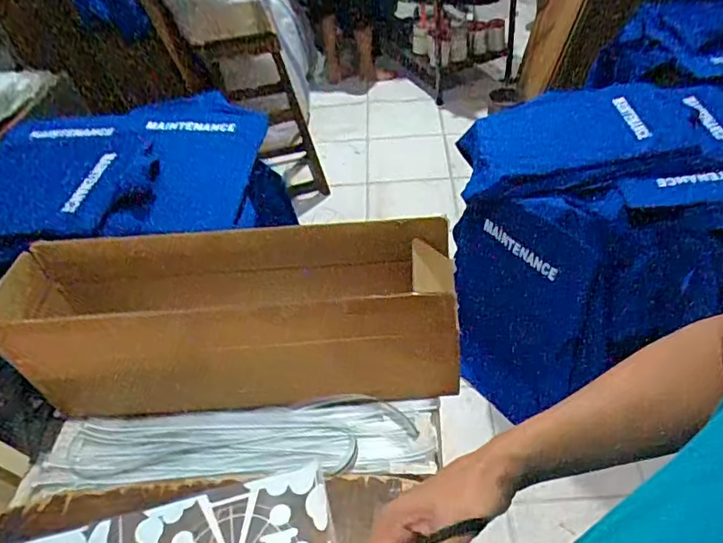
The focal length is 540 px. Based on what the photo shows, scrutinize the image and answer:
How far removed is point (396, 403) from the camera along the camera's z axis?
31.87 inches

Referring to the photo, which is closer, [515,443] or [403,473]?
[515,443]

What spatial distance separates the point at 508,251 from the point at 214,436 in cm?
106.8

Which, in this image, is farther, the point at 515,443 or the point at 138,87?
the point at 138,87

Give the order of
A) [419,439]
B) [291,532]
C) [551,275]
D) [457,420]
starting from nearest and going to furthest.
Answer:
[291,532] → [419,439] → [551,275] → [457,420]

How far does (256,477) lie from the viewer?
0.759 meters

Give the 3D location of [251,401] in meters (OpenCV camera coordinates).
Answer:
(-0.167, 0.202, 0.843)

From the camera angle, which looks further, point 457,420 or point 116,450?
point 457,420

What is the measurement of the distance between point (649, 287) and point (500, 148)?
63.6 cm

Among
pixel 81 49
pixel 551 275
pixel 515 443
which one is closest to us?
pixel 515 443

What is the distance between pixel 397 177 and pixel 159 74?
3.702ft

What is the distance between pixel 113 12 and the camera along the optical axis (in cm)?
241.7

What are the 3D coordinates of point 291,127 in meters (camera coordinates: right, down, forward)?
(-0.299, -0.633, 2.546)

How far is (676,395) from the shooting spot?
0.388m

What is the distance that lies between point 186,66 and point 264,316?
6.809 ft

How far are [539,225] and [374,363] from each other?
94.8 cm

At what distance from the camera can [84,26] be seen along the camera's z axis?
2.494 metres

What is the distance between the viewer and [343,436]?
78.3 cm

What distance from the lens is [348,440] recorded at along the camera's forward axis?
2.544 feet

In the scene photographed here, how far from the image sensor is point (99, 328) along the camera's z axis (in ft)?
2.440

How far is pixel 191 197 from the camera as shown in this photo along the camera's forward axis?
5.955ft

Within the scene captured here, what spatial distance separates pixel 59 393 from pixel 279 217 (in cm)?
110.7

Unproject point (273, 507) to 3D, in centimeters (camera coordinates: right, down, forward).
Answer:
(-11.6, 31.4, 70.9)
